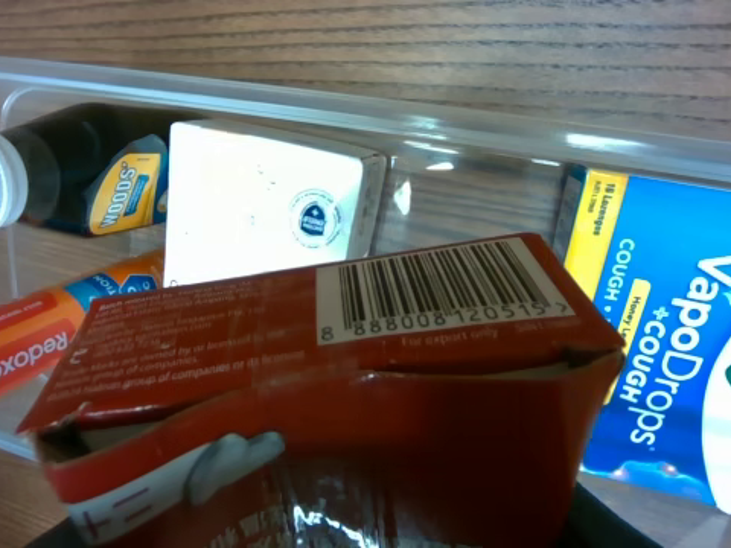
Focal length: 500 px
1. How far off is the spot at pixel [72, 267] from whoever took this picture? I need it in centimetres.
Around 26 centimetres.
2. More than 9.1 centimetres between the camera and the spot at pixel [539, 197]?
Yes
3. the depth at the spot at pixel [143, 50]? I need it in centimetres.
The depth is 22 centimetres.
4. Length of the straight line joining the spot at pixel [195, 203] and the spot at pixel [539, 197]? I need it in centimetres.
roughly 14 centimetres
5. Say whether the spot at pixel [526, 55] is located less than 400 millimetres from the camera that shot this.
Yes
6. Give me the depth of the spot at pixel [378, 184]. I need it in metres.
I'd say 0.20 metres.
